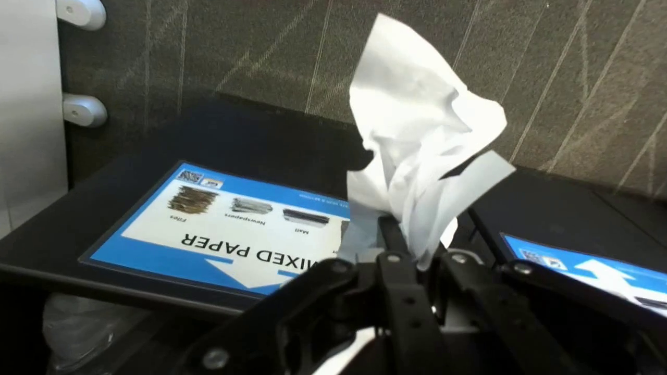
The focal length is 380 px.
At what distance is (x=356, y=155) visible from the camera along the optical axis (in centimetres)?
73.7

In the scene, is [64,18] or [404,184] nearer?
[404,184]

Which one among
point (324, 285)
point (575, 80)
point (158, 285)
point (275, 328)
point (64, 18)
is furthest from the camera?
point (575, 80)

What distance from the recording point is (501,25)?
83.9cm

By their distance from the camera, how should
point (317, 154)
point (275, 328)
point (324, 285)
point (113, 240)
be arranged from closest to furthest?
1. point (275, 328)
2. point (324, 285)
3. point (113, 240)
4. point (317, 154)

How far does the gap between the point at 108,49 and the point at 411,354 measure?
3.343 ft

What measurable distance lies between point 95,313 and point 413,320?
391mm

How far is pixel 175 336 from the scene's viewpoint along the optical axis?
39.2 cm

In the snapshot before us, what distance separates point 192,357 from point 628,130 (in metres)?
1.157

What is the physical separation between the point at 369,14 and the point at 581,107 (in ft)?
1.821

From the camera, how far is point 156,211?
16.47 inches

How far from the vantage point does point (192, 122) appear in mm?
687

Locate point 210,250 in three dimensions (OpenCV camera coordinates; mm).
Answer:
(-124, 61, 381)

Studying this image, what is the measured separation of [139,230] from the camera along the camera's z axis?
382 mm

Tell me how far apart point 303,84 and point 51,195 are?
70.6cm

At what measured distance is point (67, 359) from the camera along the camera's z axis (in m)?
0.389

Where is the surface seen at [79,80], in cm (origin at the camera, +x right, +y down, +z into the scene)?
(-60.4, -25.9, 90.5)

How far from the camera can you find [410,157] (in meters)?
0.166

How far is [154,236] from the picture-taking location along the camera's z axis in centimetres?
38.0

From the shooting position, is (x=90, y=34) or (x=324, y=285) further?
(x=90, y=34)

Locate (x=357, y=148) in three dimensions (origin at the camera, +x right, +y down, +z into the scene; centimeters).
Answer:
(4.5, -8.5, 77.8)

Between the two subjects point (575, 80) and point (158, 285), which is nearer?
point (158, 285)

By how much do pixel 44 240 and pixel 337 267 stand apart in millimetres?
339
